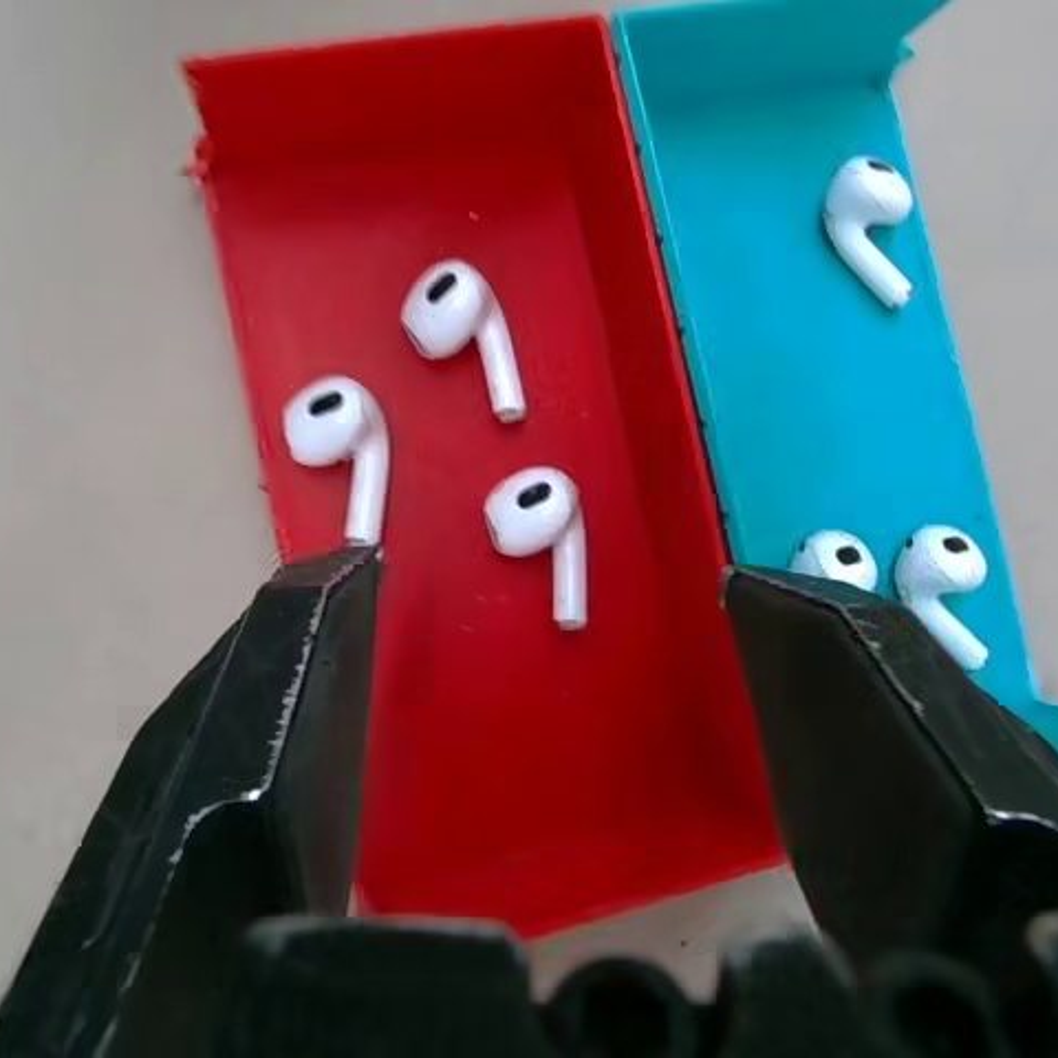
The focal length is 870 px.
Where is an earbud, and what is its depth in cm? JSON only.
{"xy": [448, 309], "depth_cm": 16.7}
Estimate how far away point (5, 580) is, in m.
0.159
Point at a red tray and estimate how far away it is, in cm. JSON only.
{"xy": [560, 781], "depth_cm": 17.1}
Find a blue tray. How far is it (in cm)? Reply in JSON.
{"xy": [829, 395], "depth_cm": 18.8}
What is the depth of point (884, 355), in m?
0.191
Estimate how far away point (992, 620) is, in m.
0.188
